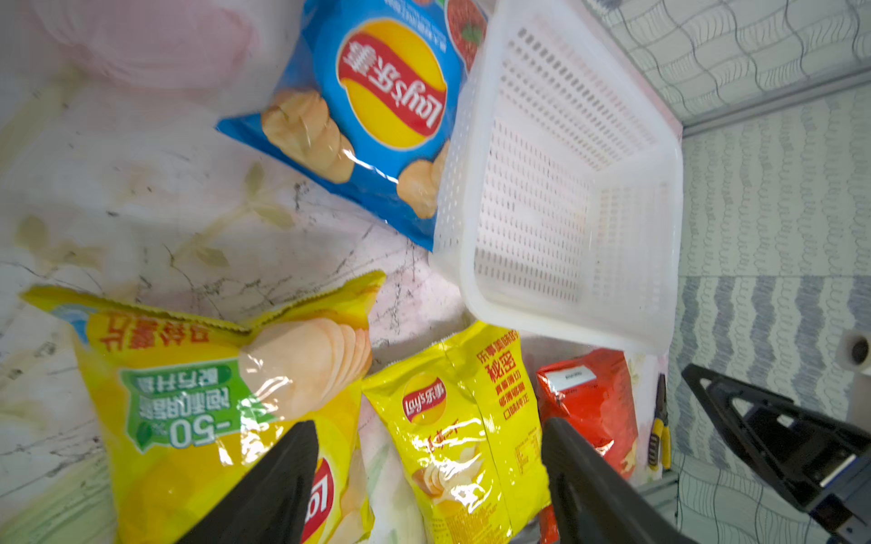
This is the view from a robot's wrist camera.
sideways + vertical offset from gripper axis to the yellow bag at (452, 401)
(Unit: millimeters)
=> Move the gripper 19 millimeters to the right and 128 millimeters down.
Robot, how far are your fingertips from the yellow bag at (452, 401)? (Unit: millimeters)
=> It's 177 millimeters.
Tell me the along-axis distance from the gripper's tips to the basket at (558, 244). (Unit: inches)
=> 12.8 inches forward.
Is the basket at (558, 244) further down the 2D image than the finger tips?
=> No.
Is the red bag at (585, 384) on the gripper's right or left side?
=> Right, as far as I can tell.
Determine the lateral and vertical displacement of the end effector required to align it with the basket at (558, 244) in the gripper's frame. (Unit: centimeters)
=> The in-plane displacement from the gripper axis to the basket at (558, 244) amounts to 17.7 centimeters to the right and 7.9 centimeters down.
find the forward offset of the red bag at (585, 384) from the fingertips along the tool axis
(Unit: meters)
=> 0.192 meters along the approach axis.
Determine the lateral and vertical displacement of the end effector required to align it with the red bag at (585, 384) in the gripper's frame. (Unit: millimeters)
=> The alignment correction needed for the red bag at (585, 384) in the gripper's own frame is 178 millimeters to the right and 184 millimeters down.
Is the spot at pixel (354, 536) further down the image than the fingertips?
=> Yes.
